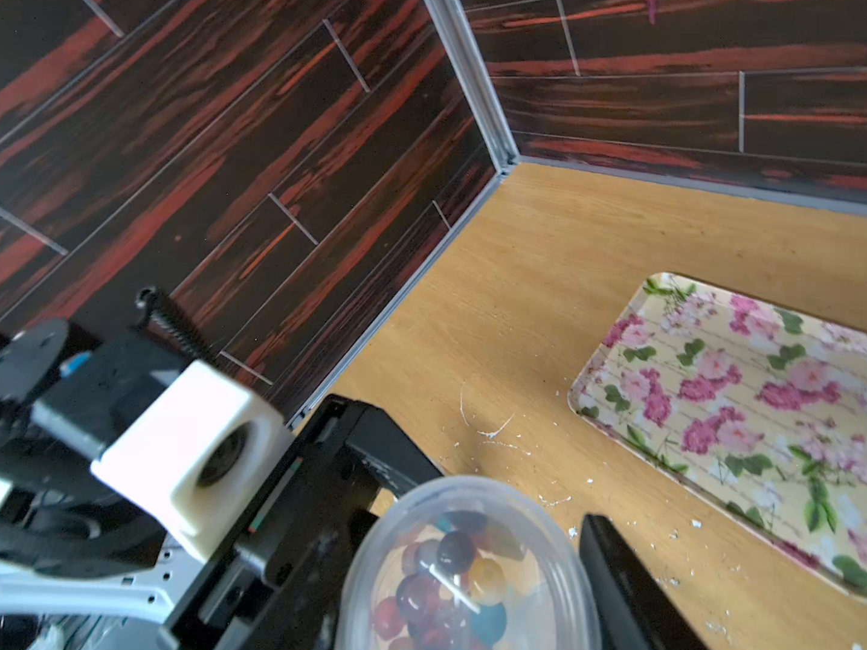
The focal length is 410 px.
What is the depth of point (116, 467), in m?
0.101
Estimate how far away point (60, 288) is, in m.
0.513
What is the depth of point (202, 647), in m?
0.143
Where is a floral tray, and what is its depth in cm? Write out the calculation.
Position in the image: (812, 424)
Endpoints: (727, 514), (814, 318)
Size in pixels = √((814 - 727)² + (514 - 318)²) = 214 px
Real size ≈ 21.0 cm
Depth = focal length × real size / size in pixels = 410 × 21.0 / 214 = 40.2 cm
